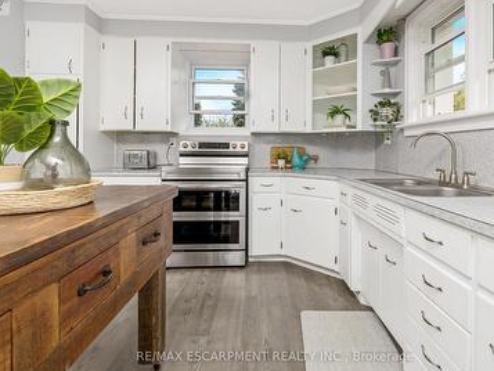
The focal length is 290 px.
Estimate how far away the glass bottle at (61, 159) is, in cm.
93.8
